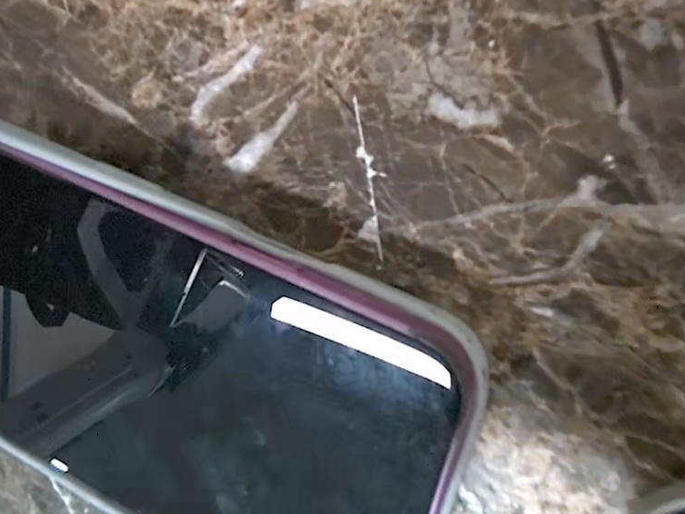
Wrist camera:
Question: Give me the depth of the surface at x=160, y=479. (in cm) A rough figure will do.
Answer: 16 centimetres.

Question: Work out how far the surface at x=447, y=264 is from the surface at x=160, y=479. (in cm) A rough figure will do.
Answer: 8 centimetres.

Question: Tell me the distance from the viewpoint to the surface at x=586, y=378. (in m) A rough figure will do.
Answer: 0.12 metres.

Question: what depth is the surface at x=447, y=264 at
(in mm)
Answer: 133 millimetres.

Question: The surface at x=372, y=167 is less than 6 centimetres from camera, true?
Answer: No.

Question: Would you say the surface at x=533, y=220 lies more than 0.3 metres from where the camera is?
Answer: No.

